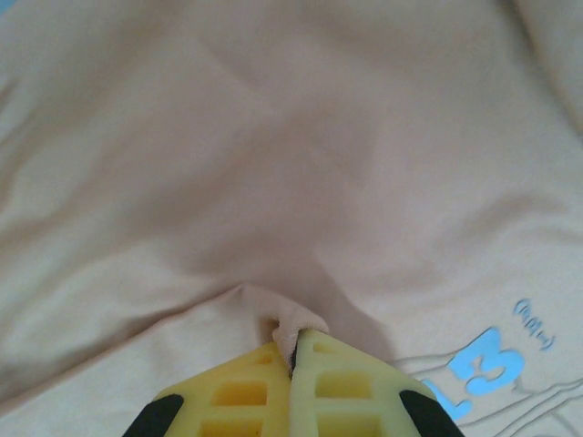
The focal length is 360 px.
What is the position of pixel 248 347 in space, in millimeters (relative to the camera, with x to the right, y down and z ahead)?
(-12, 41, 115)

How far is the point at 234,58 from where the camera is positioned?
0.298ft

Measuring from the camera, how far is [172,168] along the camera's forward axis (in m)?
0.096

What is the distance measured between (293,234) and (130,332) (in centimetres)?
5.8

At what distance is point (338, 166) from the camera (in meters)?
0.104

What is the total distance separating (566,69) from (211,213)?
0.113 metres

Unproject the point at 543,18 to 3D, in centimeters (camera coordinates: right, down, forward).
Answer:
(7.2, -5.6, 10.0)

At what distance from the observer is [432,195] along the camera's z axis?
0.111m

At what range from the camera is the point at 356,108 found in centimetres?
9.9

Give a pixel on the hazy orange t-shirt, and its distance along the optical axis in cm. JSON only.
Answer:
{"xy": [183, 137], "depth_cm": 9.4}

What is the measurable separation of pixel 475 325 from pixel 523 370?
34 millimetres

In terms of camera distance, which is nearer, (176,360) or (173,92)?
(173,92)

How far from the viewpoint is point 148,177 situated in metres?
0.096

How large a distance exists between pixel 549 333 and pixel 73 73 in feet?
0.586

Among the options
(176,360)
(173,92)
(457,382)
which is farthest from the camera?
(457,382)

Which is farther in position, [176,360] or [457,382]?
[457,382]

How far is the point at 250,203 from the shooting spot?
10.3cm

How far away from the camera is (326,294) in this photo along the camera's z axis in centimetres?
11.6
